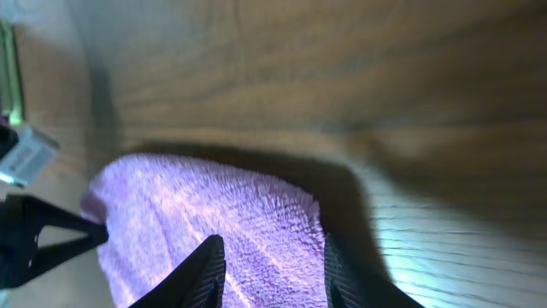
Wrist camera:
Quick sanity check: point (236, 292) more than 100 millimetres out from the camera?
Answer:
Yes
Find the distance between point (131, 19) and the camera.
Answer:
215 millimetres
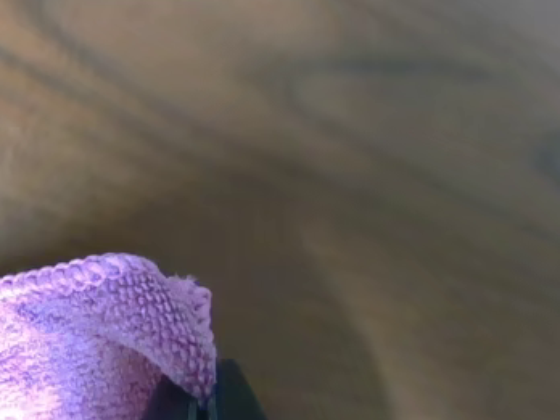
Quick sanity check: point (514, 23) more than 180 millimetres out from the camera?
Answer:
Yes
Find the distance between point (398, 419) and the camera.
Answer:
217 millimetres
